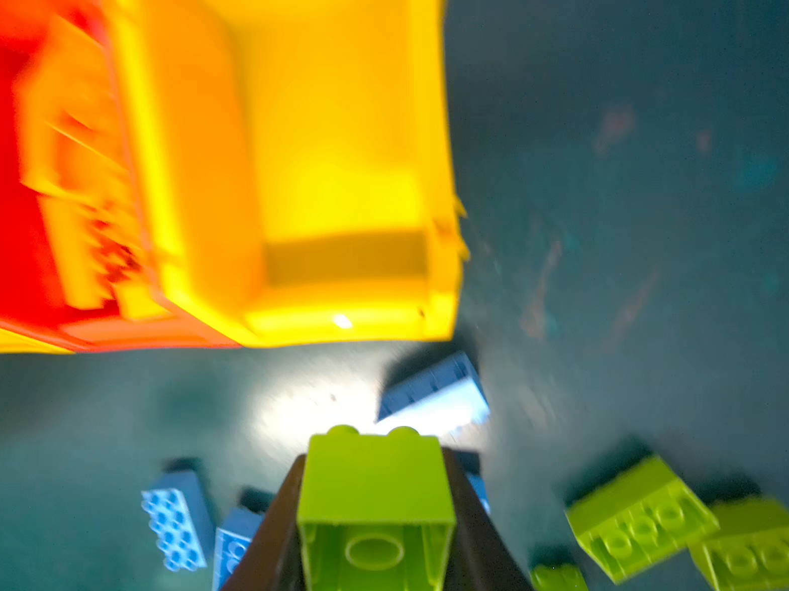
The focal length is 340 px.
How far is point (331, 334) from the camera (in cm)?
18.1
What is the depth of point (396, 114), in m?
0.186
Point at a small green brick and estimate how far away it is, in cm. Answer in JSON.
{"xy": [557, 582], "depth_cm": 21.6}
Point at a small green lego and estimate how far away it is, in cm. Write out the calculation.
Location: (644, 515)
Edges: (586, 551), (689, 489)
Size in pixels = √((689 − 586)² + (551 − 489)²) = 120 px
Real size ≈ 6.4 cm
Distance from the camera = focal length × real size / size in pixels = 340 × 6.4 / 120 = 18.1 cm
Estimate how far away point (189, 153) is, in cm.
14.9
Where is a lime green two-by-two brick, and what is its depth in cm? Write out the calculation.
Location: (376, 511)
Edges: (297, 513), (454, 513)
Size in pixels = 454 − 297 = 157 px
Real size ≈ 3.1 cm
Distance from the camera = focal length × real size / size in pixels = 340 × 3.1 / 157 = 6.7 cm
